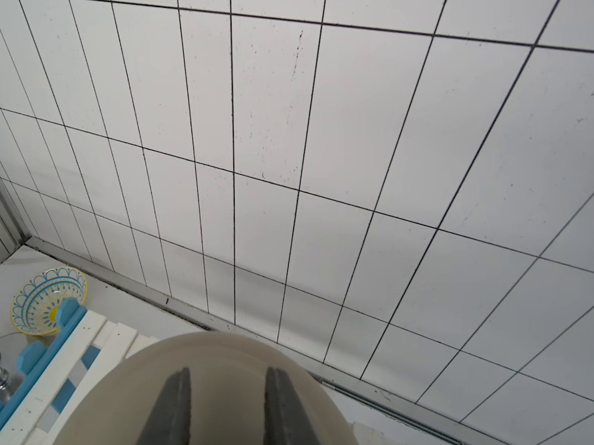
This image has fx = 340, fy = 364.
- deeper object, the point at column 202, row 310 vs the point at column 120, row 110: point at column 202, row 310
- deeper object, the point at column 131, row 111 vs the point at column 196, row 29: point at column 131, row 111
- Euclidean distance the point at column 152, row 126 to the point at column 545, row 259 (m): 0.40
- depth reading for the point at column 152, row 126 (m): 0.37
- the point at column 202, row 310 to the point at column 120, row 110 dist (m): 0.36
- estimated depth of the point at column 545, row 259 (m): 0.35
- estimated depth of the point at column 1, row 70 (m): 0.38
